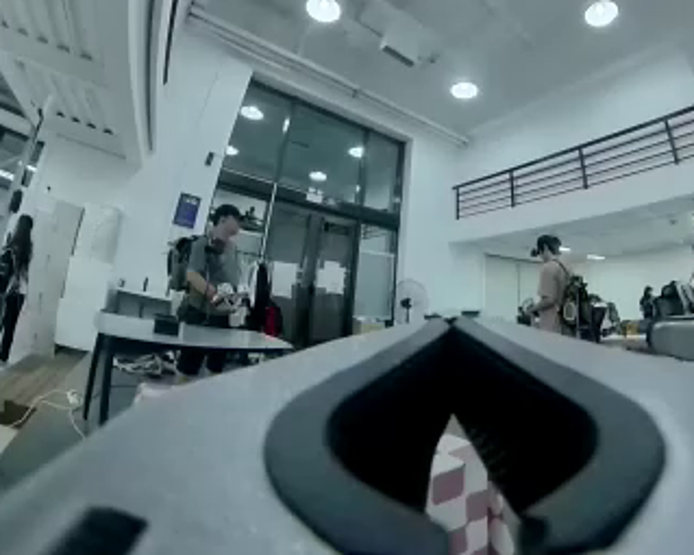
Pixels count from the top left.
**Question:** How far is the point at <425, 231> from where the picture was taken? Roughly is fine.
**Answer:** Maybe 654 cm.

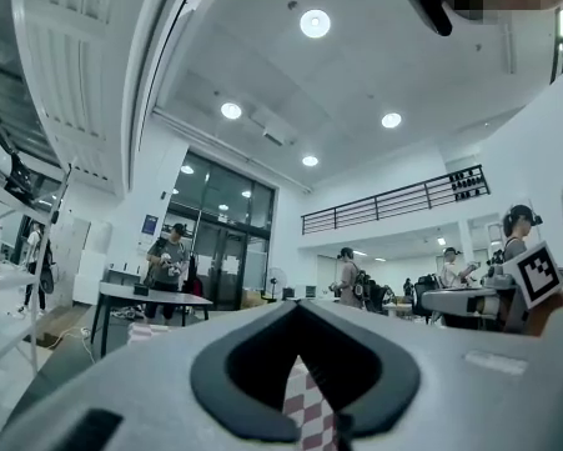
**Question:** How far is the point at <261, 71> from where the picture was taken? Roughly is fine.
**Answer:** Maybe 382 cm.

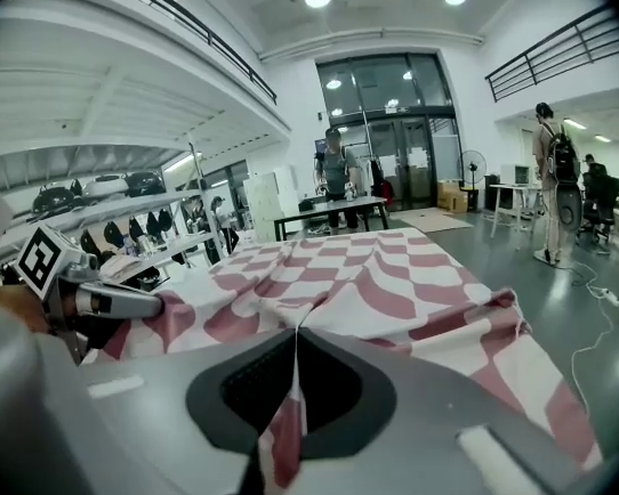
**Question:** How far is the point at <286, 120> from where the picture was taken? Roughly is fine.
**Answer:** Maybe 347 cm.

